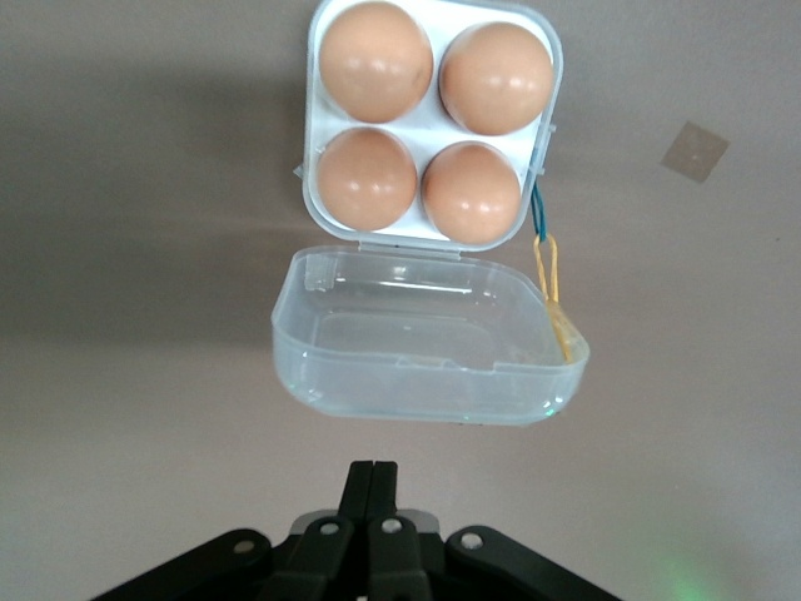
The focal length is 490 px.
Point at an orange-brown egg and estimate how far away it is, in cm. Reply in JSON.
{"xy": [366, 168], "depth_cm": 19.0}
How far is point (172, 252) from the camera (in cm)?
25.7
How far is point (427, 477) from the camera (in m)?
0.358
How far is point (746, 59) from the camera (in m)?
0.232
